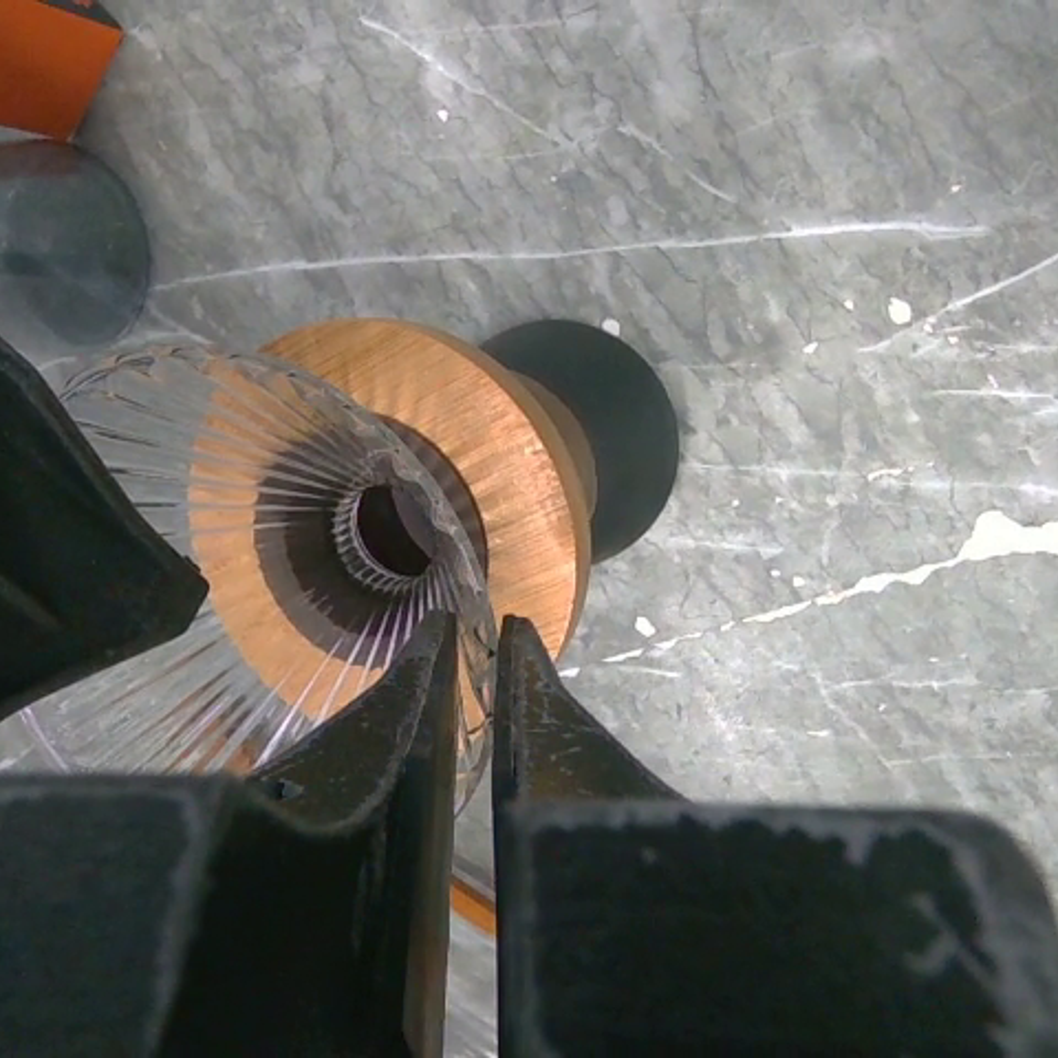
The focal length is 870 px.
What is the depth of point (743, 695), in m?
0.33
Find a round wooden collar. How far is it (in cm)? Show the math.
Pixel: (415, 375)
Opposite edges: (351, 320), (585, 584)
Span in pixels = √((585 − 351)² + (584 − 320)²) = 353 px
Real span ≈ 7.8 cm
Distance from the camera = focal length × real span ÷ span in pixels = 870 × 7.8 ÷ 353 = 19.2 cm
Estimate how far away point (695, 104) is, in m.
0.28
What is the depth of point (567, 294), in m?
0.31
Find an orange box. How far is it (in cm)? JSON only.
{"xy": [18, 65], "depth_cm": 32.2}
